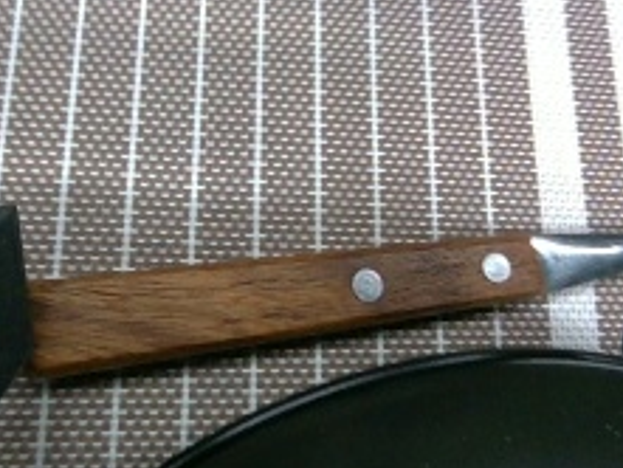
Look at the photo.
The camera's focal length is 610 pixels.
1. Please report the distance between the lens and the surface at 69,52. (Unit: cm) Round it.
12 cm.
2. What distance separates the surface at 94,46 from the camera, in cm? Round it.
Close to 13 cm.
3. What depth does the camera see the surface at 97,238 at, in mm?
Around 118 mm.
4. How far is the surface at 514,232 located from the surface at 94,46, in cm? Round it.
I get 10 cm.
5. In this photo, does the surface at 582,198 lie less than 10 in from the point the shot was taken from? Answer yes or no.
Yes.
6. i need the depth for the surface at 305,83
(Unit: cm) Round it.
It's 13 cm away.
